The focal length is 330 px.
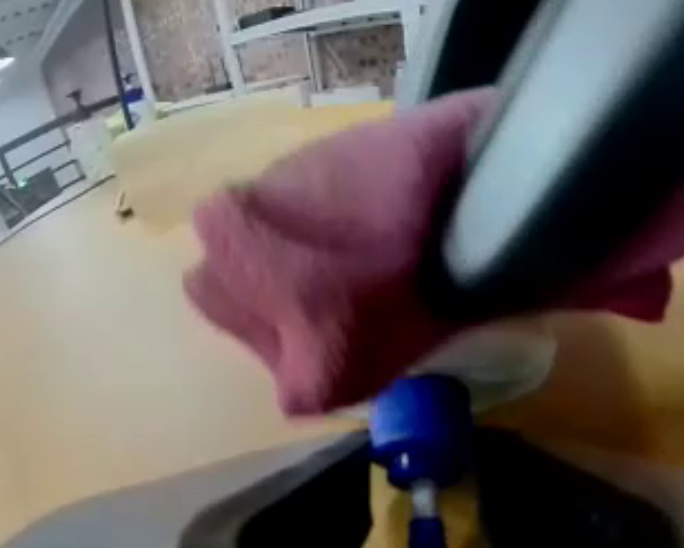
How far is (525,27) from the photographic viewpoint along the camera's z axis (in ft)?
0.277

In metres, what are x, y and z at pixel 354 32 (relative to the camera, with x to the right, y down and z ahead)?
(0.020, -1.293, 1.567)

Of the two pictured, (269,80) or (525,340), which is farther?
(269,80)

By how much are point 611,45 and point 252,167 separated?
41.3cm

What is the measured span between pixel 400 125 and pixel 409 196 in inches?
0.73

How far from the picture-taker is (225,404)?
0.150 m

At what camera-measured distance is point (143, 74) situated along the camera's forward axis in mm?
2801

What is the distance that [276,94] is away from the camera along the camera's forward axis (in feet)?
1.307

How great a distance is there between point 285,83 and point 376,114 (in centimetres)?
148.5

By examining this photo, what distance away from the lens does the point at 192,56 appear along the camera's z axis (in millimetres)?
2412

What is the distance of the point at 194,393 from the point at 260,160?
0.320 meters

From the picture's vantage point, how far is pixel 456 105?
0.074 meters

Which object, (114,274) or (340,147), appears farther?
(114,274)

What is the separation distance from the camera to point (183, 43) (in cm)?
238.8

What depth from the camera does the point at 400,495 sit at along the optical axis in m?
0.104

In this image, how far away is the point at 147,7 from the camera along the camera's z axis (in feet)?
7.878

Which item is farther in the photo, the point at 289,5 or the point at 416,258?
the point at 289,5

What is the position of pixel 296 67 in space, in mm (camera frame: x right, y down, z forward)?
(-322, -1279, 1917)

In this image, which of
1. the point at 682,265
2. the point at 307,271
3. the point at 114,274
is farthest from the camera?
the point at 114,274

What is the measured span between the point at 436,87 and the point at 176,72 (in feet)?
11.169

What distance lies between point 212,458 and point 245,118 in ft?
1.231

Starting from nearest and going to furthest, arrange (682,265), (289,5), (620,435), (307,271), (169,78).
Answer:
(307,271) → (620,435) → (682,265) → (289,5) → (169,78)

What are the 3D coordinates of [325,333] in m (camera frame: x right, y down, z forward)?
(-0.003, 0.012, 0.065)
